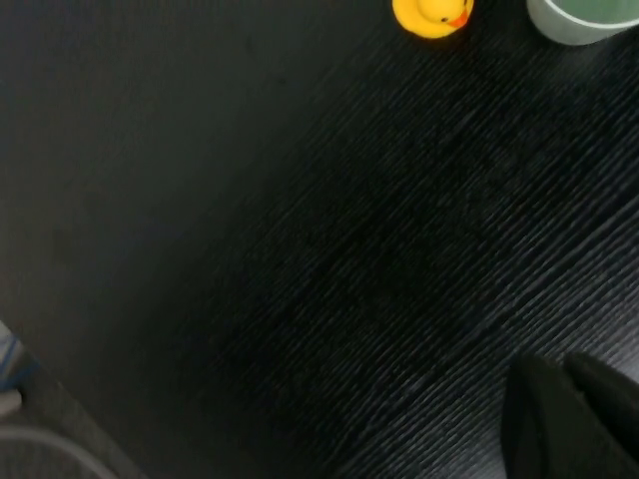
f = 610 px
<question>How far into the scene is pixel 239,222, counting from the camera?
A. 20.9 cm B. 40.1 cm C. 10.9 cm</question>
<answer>B</answer>
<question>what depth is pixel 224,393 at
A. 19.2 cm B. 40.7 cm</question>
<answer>B</answer>
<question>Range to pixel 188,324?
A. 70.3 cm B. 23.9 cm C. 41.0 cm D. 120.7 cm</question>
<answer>C</answer>
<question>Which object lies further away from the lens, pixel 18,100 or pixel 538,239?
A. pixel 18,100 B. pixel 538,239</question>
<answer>A</answer>
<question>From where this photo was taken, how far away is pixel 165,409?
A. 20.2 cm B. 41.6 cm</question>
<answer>B</answer>
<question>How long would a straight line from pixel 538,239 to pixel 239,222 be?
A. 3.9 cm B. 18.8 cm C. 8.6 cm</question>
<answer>B</answer>
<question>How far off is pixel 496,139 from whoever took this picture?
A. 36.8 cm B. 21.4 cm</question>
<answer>A</answer>
